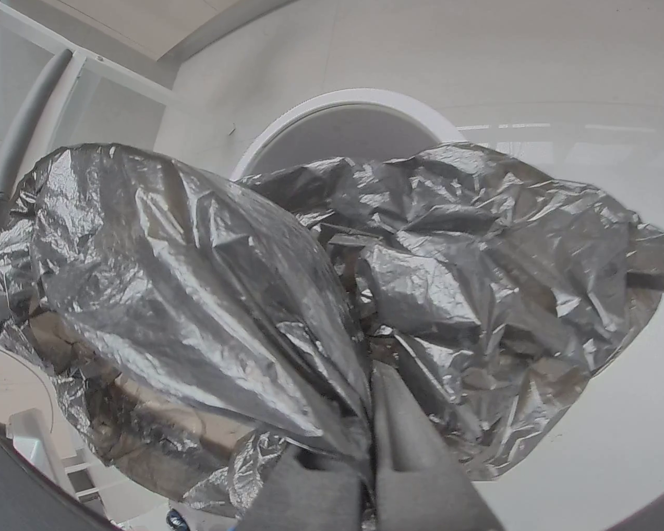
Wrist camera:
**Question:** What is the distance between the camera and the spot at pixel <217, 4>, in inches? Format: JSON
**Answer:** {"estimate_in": 20.6}

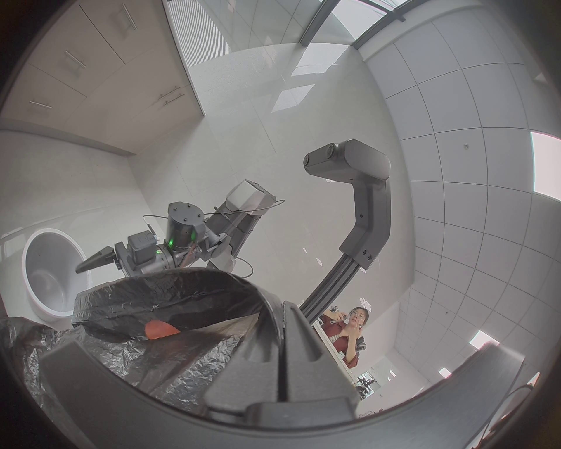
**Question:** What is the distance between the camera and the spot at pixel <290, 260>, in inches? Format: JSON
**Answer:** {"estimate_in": 57.9}

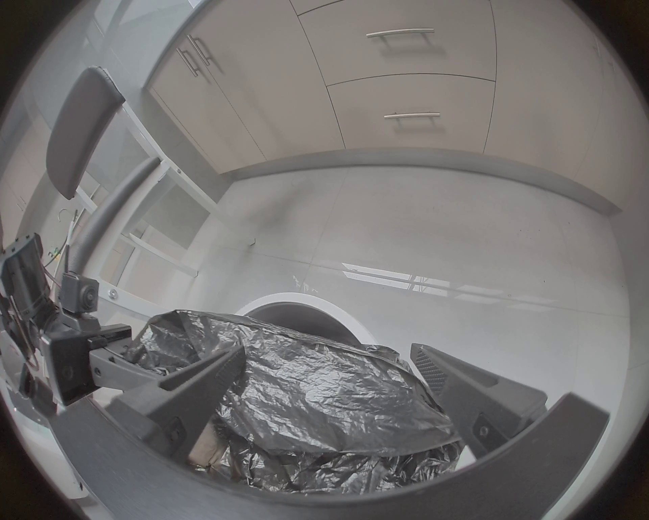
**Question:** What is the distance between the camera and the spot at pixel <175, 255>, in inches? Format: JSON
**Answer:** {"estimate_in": 30.2}

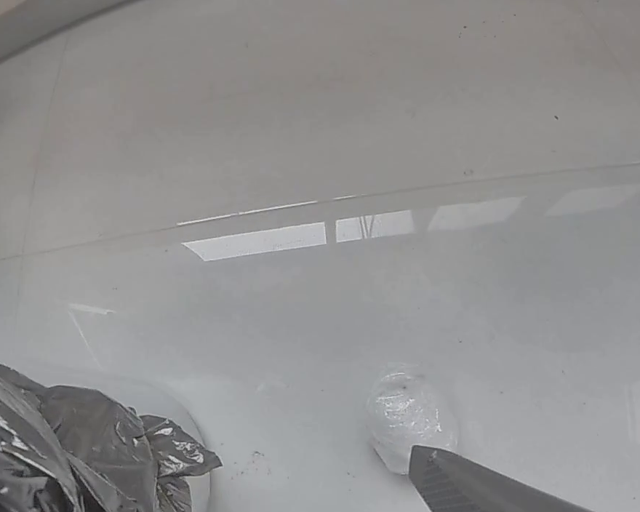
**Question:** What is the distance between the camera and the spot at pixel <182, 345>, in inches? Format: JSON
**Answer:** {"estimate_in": 13.3}

